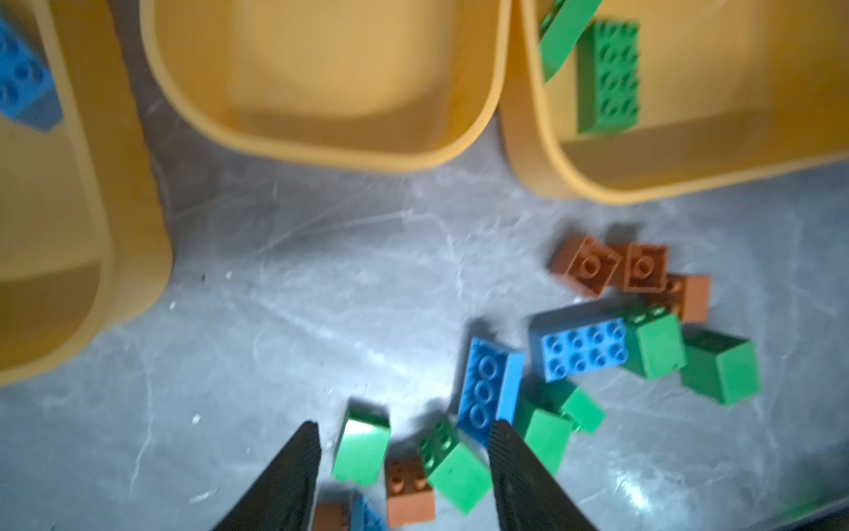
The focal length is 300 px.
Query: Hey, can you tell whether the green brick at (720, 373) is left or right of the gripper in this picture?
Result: Right.
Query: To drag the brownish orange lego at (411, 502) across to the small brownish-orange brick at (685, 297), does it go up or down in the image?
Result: Up.
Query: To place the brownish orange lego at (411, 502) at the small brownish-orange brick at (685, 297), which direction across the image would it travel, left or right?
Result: Right.
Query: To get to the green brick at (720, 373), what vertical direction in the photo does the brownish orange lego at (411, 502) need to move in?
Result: Up.
